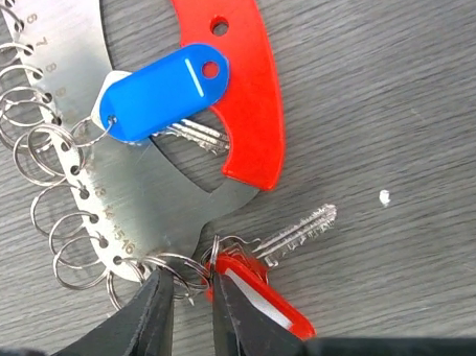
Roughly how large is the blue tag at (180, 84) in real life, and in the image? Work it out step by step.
Real span: about 4.9 cm
Endpoints: (102, 123), (228, 61)
Span in the image = sqrt((228 - 102)^2 + (123 - 61)^2) = 140 px
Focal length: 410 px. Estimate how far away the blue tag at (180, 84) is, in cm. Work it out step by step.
Distance = focal length * real span / span in the image = 410 * 4.9 / 140 = 14.4 cm
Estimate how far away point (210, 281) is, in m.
0.15
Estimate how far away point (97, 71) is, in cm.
15.4
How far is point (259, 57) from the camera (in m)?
0.14
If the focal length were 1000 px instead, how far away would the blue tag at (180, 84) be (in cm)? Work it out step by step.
Distance = focal length * real span / span in the image = 1000 * 4.9 / 140 = 35.0 cm
